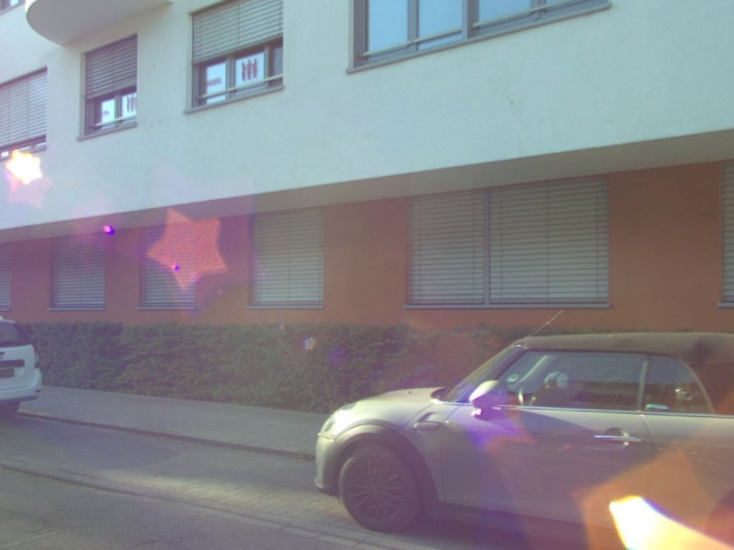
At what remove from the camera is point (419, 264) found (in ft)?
35.3

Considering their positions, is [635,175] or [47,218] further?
[47,218]

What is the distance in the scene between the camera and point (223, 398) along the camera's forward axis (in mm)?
10439

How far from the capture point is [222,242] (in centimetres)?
1254

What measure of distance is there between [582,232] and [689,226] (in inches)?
46.2

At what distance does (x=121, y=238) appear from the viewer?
1393 centimetres

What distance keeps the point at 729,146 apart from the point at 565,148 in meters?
1.68

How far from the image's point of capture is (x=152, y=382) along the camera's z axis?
1220 cm

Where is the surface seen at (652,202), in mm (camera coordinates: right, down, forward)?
(3228, -809, 9144)

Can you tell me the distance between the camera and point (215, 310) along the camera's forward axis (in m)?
12.6

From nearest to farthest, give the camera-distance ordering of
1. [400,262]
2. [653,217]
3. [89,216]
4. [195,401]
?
[653,217]
[195,401]
[400,262]
[89,216]

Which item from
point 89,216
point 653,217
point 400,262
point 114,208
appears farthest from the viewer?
point 89,216

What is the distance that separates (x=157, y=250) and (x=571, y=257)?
763cm

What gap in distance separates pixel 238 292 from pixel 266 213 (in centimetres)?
141

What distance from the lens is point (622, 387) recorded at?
15.4 ft

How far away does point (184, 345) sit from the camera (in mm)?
12828

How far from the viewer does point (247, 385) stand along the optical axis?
11513 mm

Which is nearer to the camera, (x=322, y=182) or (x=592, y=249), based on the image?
(x=592, y=249)

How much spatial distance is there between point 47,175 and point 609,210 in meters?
9.51

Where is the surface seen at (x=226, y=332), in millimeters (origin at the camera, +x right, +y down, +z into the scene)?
(-2293, 904, 11614)

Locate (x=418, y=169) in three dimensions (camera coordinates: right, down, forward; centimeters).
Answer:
(63, -134, 982)

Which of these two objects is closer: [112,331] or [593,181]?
[593,181]

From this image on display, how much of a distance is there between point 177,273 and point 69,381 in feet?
9.06
